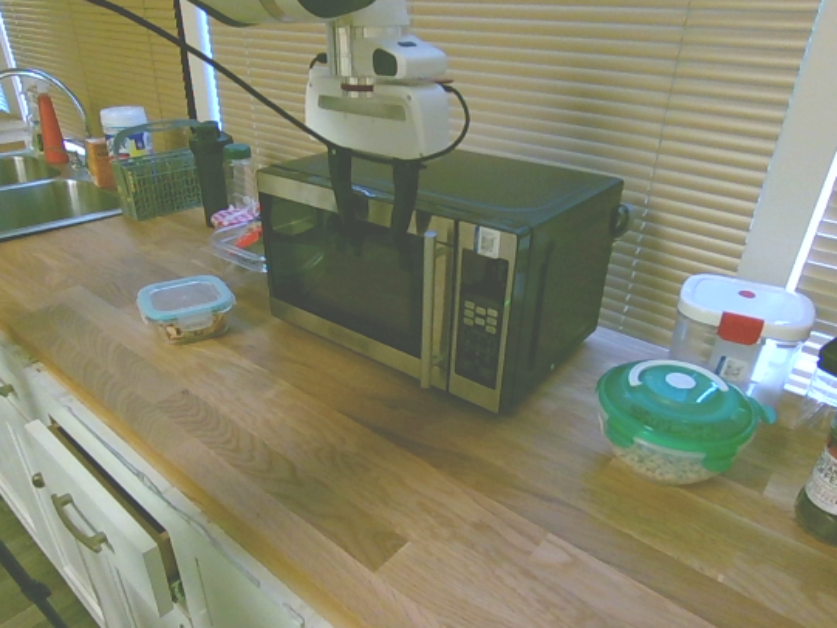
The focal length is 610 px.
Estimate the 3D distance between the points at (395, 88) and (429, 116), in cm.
4.4
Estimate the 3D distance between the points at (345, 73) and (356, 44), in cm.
3.1
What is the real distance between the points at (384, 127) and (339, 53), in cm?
8.3
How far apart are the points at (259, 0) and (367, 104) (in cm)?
14.8
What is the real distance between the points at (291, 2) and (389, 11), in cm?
11.1
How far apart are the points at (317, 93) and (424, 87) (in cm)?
16.1
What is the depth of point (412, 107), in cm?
59.6
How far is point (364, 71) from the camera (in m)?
0.604
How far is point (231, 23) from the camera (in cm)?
60.9
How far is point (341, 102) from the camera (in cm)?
67.5
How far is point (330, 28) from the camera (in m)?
0.609
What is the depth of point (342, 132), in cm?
68.6
